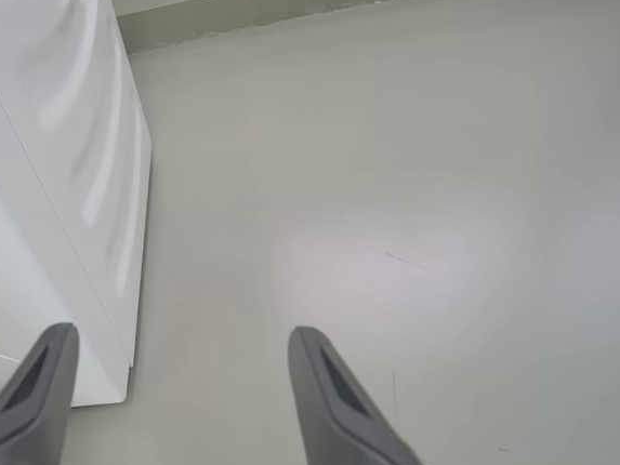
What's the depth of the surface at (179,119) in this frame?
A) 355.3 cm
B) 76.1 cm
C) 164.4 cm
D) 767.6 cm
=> B
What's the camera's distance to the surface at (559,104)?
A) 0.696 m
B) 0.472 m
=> A
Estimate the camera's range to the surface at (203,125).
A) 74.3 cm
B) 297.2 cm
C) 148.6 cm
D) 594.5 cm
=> A
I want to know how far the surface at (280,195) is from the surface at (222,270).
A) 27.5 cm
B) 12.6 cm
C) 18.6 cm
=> B
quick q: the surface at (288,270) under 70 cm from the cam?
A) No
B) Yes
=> B
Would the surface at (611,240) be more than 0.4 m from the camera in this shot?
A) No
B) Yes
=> B
